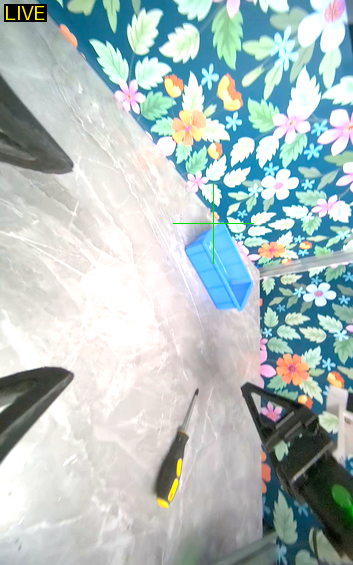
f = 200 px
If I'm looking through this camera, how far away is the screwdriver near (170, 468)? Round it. 29 cm
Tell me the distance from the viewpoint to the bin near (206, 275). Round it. 48 cm
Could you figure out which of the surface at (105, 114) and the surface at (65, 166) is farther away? the surface at (105, 114)
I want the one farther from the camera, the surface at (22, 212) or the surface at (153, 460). the surface at (153, 460)
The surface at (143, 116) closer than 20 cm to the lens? no
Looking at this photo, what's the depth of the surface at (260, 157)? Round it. 50 cm
